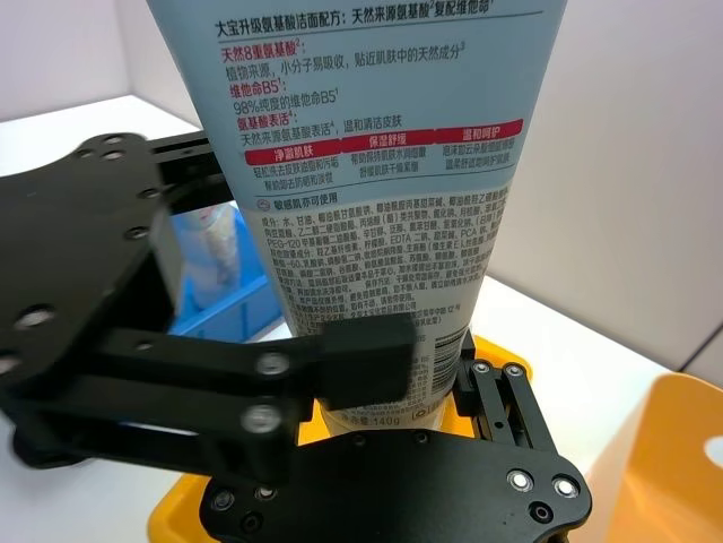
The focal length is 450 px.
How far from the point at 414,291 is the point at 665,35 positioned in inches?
15.74

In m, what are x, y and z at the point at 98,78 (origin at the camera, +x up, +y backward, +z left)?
(0.343, -0.784, 0.472)

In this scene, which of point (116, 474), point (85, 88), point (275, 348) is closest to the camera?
point (275, 348)

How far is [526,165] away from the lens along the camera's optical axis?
482 millimetres

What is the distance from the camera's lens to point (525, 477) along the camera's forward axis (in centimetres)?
11.0

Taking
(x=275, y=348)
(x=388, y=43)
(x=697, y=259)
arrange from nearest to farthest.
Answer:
(x=388, y=43) → (x=275, y=348) → (x=697, y=259)

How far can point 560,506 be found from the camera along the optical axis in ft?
0.339

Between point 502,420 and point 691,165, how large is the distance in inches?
15.03

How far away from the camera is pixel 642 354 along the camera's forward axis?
20.02 inches

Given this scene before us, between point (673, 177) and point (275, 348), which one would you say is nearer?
point (275, 348)

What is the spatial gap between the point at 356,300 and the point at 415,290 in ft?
0.046

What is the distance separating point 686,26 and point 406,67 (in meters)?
0.408

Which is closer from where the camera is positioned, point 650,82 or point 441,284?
point 441,284

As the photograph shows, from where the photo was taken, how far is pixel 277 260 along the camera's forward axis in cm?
9.8

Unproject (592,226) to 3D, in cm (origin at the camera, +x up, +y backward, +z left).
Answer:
(4.7, -47.2, -24.5)

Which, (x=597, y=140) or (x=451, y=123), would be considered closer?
(x=451, y=123)

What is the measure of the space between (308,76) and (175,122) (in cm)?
79.9

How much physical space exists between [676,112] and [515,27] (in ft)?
1.342

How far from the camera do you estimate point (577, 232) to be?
1.589 feet

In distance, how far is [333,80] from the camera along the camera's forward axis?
0.072 metres

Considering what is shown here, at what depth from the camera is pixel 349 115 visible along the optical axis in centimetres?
7.6

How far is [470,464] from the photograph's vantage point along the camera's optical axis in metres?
0.115

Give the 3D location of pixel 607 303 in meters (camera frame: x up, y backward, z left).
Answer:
(-0.037, -0.504, -0.278)
